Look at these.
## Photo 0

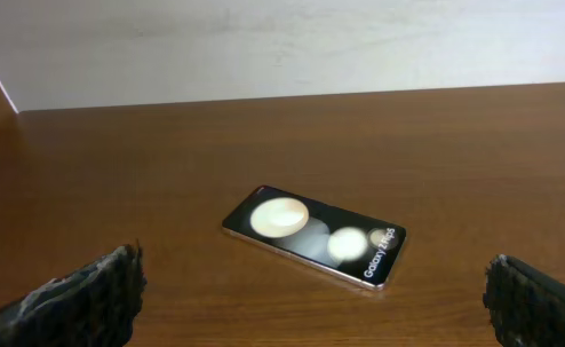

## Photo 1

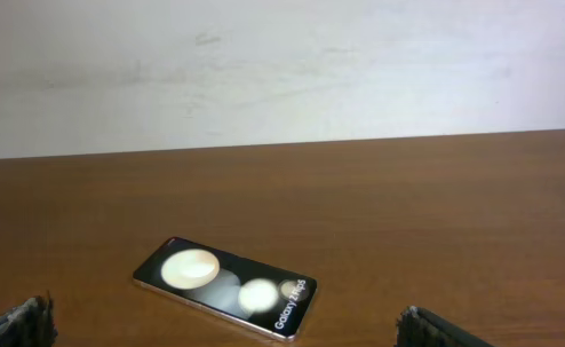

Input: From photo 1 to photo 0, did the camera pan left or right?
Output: left
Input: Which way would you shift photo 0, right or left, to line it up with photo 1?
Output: left
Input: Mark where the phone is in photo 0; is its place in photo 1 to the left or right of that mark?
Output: left
